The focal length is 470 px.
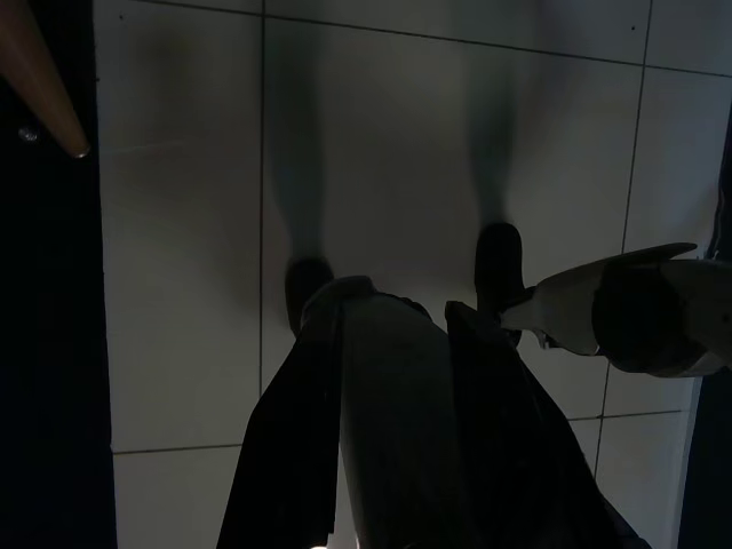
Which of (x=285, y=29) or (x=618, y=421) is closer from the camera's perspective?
(x=285, y=29)

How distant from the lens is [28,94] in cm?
36.2

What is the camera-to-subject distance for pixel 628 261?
14.88 inches

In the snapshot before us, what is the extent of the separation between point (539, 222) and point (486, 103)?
18.3cm

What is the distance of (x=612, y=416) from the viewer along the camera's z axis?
30.35 inches

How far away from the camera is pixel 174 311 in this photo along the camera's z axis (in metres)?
0.574

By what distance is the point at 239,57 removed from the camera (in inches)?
21.56

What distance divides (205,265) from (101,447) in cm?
26.7

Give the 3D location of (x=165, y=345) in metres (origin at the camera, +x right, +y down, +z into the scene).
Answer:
(-0.256, 0.091, 0.578)

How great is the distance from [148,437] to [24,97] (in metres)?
0.414

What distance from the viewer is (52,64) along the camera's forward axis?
0.358 meters

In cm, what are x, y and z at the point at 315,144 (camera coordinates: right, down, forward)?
(-7.0, -16.1, 58.4)

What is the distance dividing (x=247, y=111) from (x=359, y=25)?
6.89 inches

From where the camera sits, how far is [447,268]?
0.646m

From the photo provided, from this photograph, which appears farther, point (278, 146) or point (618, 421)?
point (618, 421)

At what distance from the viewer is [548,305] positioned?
1.589 feet

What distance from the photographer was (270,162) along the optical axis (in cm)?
57.5

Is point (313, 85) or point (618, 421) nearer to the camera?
point (313, 85)

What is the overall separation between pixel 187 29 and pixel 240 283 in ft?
0.985

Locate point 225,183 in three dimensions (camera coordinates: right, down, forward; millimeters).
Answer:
(-176, -109, 566)

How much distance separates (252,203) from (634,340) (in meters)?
0.435
